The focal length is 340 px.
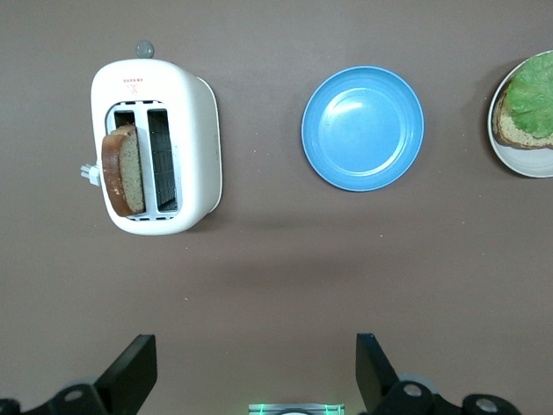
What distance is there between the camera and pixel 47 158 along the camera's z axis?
0.591m

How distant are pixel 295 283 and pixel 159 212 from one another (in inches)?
11.59

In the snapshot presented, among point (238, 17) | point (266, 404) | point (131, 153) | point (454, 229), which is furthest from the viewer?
point (266, 404)

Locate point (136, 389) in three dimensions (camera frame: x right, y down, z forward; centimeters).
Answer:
(-5.4, 7.0, 12.9)

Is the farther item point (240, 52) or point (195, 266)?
point (195, 266)

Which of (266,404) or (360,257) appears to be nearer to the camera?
(360,257)

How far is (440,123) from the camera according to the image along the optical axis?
0.567m

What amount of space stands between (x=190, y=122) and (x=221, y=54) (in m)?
0.191

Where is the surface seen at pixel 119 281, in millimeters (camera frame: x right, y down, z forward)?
(-295, 139, 635)

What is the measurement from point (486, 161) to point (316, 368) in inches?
19.42

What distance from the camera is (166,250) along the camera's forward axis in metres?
0.621

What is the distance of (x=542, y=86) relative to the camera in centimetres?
52.1

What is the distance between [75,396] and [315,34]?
22.29 inches

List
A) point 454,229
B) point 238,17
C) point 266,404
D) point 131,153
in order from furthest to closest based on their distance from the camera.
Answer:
point 266,404, point 454,229, point 238,17, point 131,153

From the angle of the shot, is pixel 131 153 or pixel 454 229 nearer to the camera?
pixel 131 153

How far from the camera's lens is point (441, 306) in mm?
632

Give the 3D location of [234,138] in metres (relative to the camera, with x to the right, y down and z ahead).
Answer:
(-0.071, -0.116, 0.578)

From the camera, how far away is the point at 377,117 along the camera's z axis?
559 mm

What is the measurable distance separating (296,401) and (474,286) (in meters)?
0.413

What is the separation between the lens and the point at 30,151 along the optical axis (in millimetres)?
589

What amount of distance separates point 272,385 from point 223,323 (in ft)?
0.544

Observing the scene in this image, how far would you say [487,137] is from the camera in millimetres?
571

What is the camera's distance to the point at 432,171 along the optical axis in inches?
22.97
